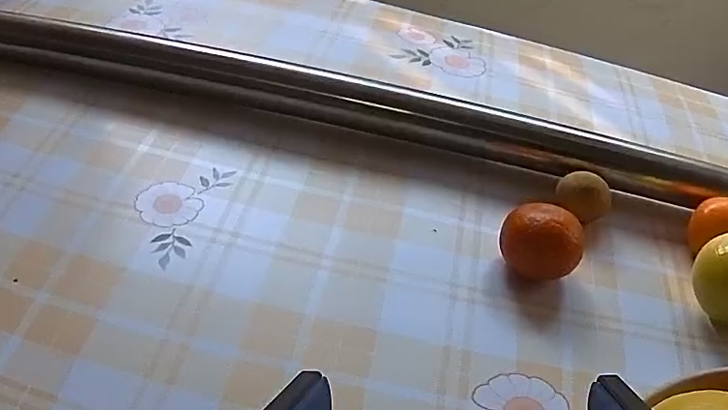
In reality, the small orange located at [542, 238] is 4 cm wide.
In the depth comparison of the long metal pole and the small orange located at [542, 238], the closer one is the small orange.
